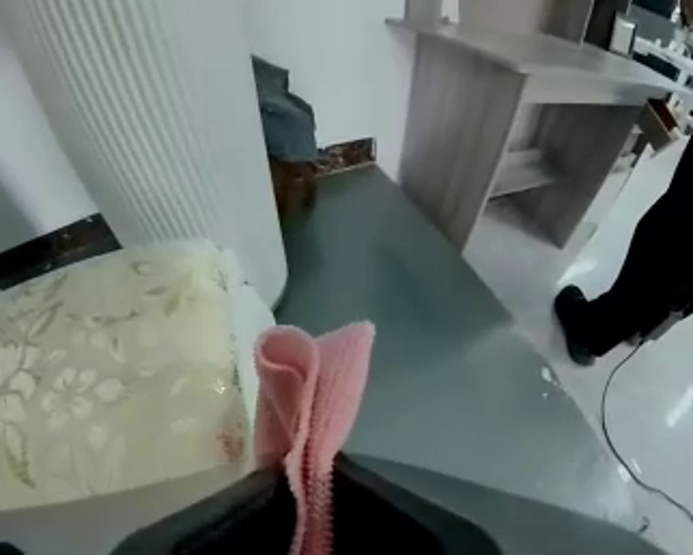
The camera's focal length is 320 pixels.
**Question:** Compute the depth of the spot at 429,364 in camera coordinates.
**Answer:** Roughly 23.4 in.

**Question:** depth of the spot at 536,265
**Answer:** Depth: 46.4 in.

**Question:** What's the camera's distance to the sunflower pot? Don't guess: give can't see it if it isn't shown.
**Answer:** can't see it

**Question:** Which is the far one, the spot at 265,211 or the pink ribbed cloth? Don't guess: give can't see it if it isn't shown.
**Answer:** The more distant is the spot at 265,211.

